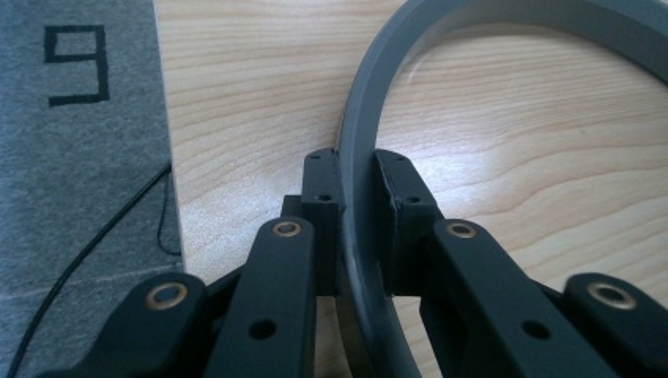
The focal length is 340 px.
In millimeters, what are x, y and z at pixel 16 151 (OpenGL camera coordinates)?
(-649, 76, -694)

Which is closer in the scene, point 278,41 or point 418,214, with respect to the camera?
point 418,214

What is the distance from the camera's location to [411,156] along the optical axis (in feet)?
0.461

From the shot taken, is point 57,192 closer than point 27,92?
Yes

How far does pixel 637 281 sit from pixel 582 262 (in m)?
0.027

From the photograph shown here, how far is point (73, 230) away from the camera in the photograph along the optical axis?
670 millimetres

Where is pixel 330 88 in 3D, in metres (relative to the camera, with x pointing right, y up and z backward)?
(-0.002, 0.042, -0.144)

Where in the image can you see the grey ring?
(363, 158)

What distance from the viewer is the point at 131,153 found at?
74.1 centimetres

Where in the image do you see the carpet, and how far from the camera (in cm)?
[76,65], 78.0 cm

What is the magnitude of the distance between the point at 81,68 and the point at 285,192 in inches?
35.75

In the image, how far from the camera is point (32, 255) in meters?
0.642

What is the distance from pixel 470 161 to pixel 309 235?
0.099m

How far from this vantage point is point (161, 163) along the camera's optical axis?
2.452ft

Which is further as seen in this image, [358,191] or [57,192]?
[57,192]

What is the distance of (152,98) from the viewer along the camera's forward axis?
792 mm

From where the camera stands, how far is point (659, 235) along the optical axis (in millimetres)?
154

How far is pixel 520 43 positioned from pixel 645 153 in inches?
3.25

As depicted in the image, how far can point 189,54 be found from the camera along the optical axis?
0.135 metres
